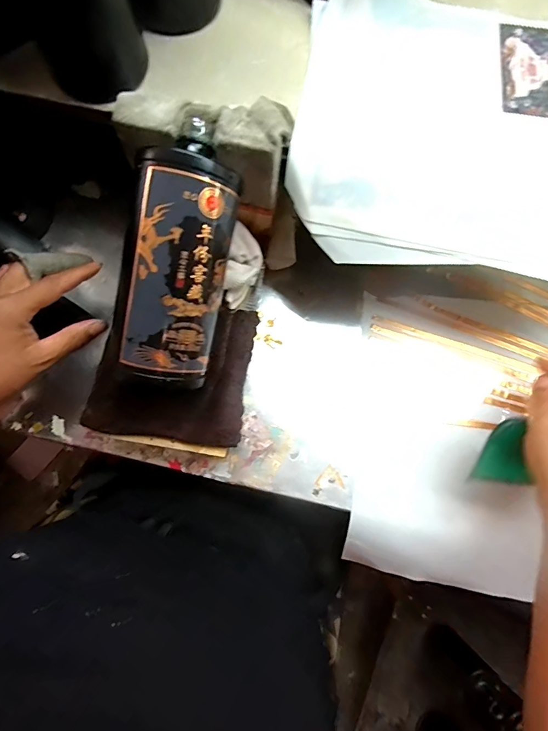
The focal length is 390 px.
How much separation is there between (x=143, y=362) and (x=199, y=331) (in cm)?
4.6

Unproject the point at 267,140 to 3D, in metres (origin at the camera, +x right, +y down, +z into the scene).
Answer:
(-0.005, -0.164, 0.279)

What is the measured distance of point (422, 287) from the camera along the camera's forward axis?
426 mm

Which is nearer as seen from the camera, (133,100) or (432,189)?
(133,100)

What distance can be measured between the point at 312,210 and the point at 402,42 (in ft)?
0.551

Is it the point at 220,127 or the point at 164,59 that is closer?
the point at 220,127

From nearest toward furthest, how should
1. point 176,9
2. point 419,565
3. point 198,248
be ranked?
1. point 198,248
2. point 176,9
3. point 419,565

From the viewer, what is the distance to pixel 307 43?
326 mm

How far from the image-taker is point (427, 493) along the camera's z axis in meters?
0.370

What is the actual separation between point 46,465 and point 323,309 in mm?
845

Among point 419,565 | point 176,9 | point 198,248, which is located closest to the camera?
point 198,248

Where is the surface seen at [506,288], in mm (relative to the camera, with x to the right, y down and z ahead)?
(256, -85, 424)

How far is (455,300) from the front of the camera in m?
0.424

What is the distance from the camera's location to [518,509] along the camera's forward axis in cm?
34.9

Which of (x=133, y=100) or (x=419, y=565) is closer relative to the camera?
(x=133, y=100)

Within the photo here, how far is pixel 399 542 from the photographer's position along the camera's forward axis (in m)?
0.375

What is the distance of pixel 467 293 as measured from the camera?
425 mm

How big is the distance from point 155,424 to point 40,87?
0.938 feet

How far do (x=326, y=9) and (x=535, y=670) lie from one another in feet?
1.721

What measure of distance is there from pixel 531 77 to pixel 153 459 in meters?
0.474

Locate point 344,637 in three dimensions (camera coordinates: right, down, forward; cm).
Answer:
(16.8, 65.0, 92.9)

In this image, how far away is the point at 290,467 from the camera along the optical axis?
37.3 centimetres

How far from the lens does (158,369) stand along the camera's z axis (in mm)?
280
